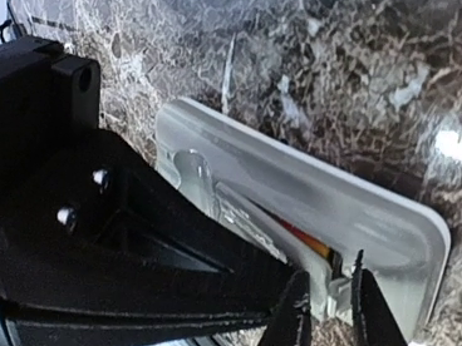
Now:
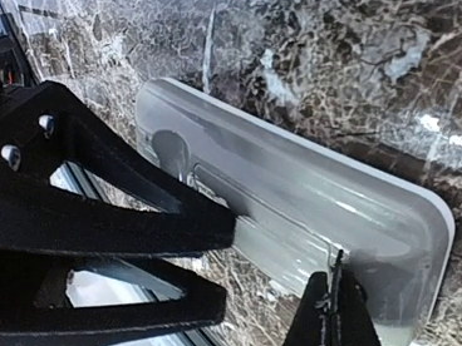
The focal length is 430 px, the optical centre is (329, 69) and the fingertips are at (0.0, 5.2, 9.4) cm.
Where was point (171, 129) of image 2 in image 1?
[193, 149]
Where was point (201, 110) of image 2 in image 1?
[224, 133]
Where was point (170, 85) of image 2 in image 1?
[192, 108]
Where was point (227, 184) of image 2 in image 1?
[248, 202]
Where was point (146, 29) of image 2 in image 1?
[166, 50]
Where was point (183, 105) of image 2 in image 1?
[206, 128]
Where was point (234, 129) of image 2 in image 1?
[254, 152]
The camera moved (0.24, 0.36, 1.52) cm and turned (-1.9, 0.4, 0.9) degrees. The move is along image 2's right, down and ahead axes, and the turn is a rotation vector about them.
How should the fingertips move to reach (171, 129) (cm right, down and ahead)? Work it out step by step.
Match in image 1: (193, 149)
Lens distortion: large, but it mostly cancels out here
Corrected for the turn = (193, 149) rotated by (1.9, -0.4, -0.9) degrees = (192, 137)
Shift in x = 192 - 171 = 21 px
Pixels from centre = 192 - 329 = -137 px
Depth = (focal length * move right - pixels from centre * move ahead) / shift = (430 * 0.24 - (-137) * 1.52) / 21 = (103.2 - (-208.24)) / 21 = 311.44 / 21 = 14.8 cm
Right of the camera ~ -5.7 cm
Down from the camera ~ 2.1 cm
From the fingertips = (right, down, depth) - fingertips = (-5.7, 2.1, 14.8) - (0.0, 5.2, 9.4) = (-5.7, -3.1, 5.4) cm
Would closing now pinch that exact spot? no
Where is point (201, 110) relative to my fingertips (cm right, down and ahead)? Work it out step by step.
Match in image 1: (224, 133)
Lens distortion: small
Corrected for the turn = (224, 133) rotated by (1.9, -0.4, -0.9) degrees = (222, 120)
Shift in x = 222 - 201 = 21 px
Pixels from centre = 222 - 329 = -107 px
Depth = (focal length * move right - pixels from centre * move ahead) / shift = (430 * 0.24 - (-107) * 1.52) / 21 = (103.2 - (-162.64)) / 21 = 265.84 / 21 = 12.7 cm
Right of the camera = (x - centre x) * depth / focal length = (201 - 329) * 12.7 / 430 = -3.8 cm
Down from the camera = (y - centre y) * depth / focal length = (110 - 69) * 12.7 / 430 = 1.2 cm
From the fingertips = (right, down, depth) - fingertips = (-3.8, 1.2, 12.7) - (0.0, 5.2, 9.4) = (-3.8, -4.0, 3.3) cm
Would closing now pinch that exact spot? no
